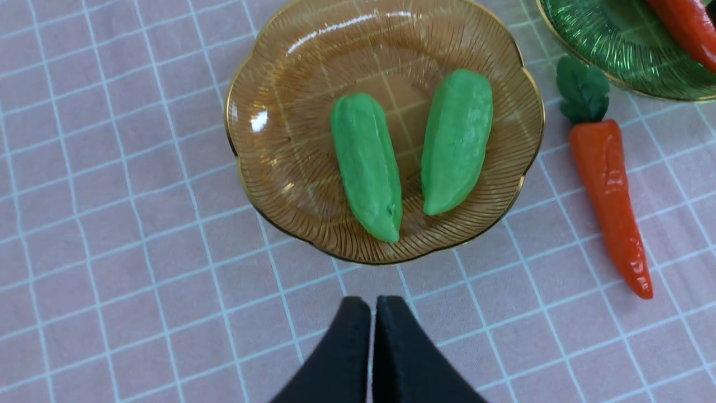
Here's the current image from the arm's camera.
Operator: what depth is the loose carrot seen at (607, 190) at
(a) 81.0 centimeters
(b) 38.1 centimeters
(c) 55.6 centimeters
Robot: (b) 38.1 centimeters
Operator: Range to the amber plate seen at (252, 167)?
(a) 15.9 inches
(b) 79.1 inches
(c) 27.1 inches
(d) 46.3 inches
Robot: (a) 15.9 inches
